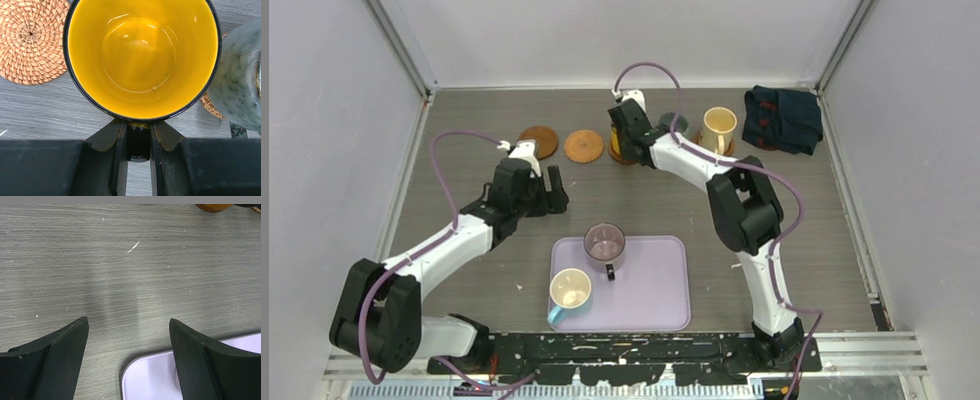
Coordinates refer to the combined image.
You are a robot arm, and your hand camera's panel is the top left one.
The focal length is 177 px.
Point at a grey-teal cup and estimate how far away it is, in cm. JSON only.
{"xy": [252, 78], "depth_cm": 10.9}
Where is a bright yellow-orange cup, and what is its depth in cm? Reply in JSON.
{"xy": [141, 46], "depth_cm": 14.9}
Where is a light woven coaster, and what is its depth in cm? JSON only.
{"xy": [32, 31], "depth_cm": 18.4}
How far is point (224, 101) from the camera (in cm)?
13.8
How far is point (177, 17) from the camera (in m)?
0.124
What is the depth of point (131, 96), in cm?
14.0
